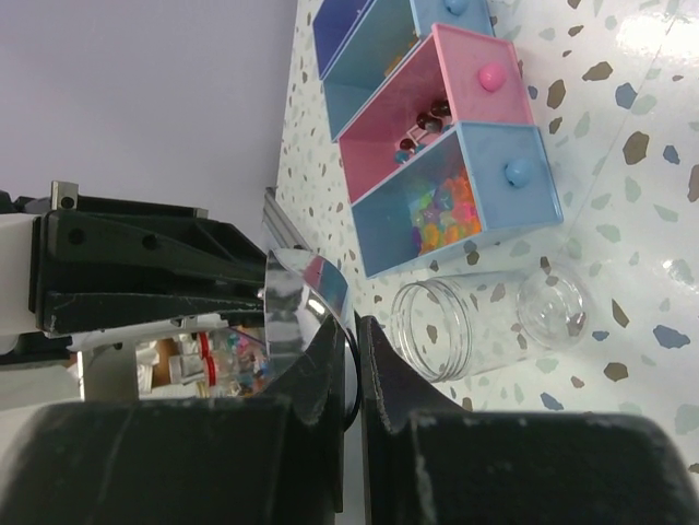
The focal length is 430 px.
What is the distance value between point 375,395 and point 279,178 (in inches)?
30.74

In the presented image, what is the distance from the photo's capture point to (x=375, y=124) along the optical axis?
41.2 cm

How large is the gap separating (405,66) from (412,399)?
34.0 cm

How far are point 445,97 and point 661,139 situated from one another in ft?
0.62

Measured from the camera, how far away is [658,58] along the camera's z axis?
0.24 metres

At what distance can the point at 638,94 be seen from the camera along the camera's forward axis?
250mm

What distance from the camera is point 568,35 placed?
285 millimetres

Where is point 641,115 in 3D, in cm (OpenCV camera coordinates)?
(16.7, -9.0, 25.0)

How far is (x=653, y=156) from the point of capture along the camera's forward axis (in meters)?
0.25

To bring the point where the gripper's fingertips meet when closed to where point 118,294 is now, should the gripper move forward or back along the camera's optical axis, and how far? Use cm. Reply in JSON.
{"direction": "forward", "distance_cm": 6.8}

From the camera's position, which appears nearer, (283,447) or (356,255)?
(283,447)

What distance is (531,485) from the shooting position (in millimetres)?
30

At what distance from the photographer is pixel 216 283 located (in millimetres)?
245

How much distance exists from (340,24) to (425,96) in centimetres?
16.7

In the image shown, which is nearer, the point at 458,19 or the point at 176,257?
the point at 176,257

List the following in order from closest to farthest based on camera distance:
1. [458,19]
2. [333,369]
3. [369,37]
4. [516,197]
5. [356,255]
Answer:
[333,369] → [516,197] → [458,19] → [369,37] → [356,255]

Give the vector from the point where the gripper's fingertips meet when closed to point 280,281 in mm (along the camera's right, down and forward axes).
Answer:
(-38, -12, 66)

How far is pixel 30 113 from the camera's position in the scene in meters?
0.63

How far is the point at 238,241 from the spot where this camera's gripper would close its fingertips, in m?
0.14

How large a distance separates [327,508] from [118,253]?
7.49 inches

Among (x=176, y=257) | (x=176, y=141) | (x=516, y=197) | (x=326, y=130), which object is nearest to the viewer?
(x=176, y=257)

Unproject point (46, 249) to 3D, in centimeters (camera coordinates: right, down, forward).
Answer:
(-14.7, -0.9, 20.0)

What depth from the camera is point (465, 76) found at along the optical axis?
292 mm

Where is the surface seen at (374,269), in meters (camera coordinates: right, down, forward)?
(0.015, 0.000, 0.409)

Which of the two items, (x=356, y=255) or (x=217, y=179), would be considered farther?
(x=217, y=179)

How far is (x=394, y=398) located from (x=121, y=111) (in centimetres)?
77.1

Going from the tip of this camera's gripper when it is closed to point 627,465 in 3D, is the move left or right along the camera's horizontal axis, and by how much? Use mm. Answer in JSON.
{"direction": "right", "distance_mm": 21}
